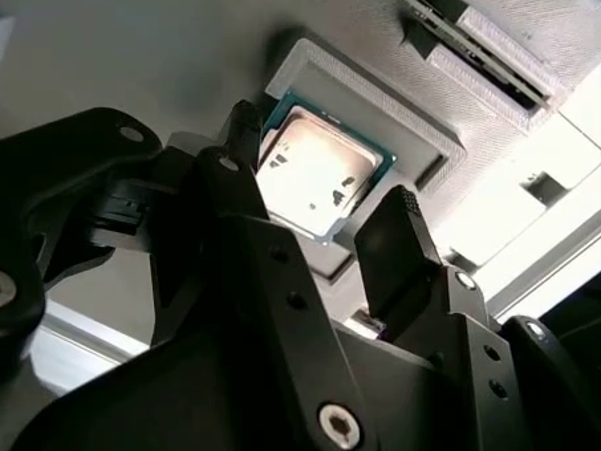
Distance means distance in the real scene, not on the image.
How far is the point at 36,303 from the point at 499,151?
0.139 meters

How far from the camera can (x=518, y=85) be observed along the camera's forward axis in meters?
0.124

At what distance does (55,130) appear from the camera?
0.316 ft

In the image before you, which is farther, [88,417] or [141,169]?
[141,169]

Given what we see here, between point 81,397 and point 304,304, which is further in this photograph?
point 304,304

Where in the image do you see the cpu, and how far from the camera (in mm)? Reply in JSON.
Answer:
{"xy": [317, 173], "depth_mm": 152}

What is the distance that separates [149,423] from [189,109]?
111mm

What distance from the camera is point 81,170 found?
0.298 ft

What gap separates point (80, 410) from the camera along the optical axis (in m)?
0.059

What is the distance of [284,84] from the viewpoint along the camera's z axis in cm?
14.0

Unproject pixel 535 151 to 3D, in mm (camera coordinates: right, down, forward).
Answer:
(76, -24, 172)

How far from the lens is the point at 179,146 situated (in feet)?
0.407

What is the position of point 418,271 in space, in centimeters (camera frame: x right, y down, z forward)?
(2.9, 1.1, 13.1)

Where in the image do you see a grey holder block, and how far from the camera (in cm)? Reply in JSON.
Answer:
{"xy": [418, 131], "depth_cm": 14.8}

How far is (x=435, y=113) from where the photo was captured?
0.155 meters

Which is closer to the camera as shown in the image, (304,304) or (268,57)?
(304,304)

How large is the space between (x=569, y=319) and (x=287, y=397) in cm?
140.6

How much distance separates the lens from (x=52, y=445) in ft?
0.181
